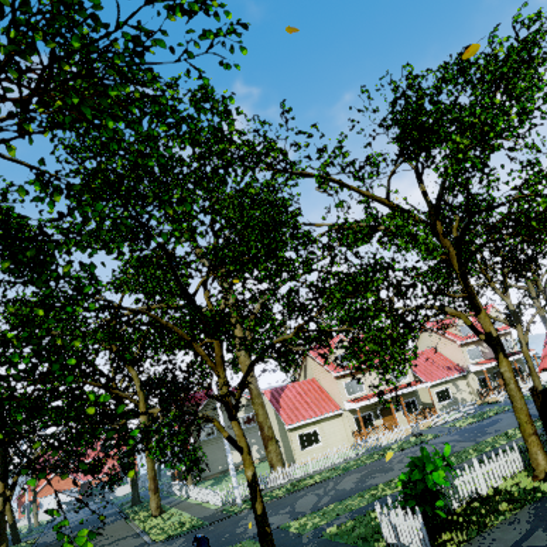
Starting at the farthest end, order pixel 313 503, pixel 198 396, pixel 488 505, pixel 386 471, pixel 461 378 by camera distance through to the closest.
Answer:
pixel 198 396, pixel 461 378, pixel 386 471, pixel 313 503, pixel 488 505

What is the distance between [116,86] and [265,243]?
8.10 meters

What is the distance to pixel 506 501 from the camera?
1241 cm

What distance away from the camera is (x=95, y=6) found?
209 inches

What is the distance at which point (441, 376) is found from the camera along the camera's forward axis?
141ft

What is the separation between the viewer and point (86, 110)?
552cm

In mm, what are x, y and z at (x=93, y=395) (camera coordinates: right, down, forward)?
(-2211, 1538, 5910)

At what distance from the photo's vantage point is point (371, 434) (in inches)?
1405

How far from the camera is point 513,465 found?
47.3 ft

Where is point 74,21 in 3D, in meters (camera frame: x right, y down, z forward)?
(-1.87, -2.40, 4.58)

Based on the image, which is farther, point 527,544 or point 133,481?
point 133,481

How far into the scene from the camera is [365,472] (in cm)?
2562

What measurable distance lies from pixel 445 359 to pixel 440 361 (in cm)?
94

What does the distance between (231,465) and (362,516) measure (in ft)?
42.0

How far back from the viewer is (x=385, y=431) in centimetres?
3813

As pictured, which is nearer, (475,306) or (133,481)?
(475,306)

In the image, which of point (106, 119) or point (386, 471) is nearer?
point (106, 119)

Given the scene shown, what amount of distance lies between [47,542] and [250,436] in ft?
70.2

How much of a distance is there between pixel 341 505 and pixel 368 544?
21.6ft

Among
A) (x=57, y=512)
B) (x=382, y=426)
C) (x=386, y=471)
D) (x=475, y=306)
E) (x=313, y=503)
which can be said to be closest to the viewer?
(x=57, y=512)

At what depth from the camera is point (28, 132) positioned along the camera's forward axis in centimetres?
585

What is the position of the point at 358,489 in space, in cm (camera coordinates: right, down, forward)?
(426, 1060, 2163)

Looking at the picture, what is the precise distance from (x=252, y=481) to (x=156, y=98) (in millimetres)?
11462
